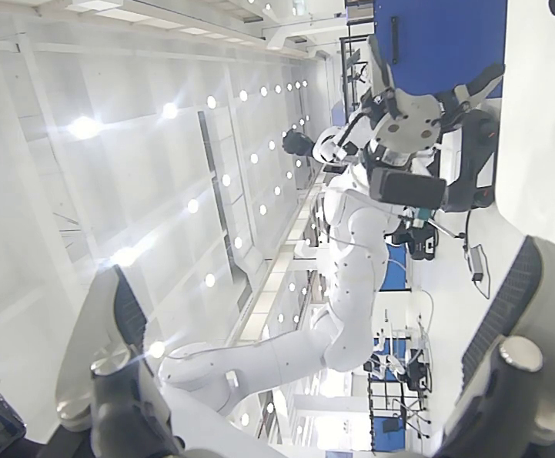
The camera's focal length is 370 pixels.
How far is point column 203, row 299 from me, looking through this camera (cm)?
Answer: Point column 203, row 299 sits about 573 cm away.
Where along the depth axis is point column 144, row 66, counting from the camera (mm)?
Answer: Its depth is about 5021 mm.
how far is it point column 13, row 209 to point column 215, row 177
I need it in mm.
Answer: approx 3334 mm
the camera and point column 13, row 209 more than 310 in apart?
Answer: No
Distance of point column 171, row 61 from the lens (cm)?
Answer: Roughly 548 cm.
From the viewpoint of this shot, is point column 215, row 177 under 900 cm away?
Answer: Yes
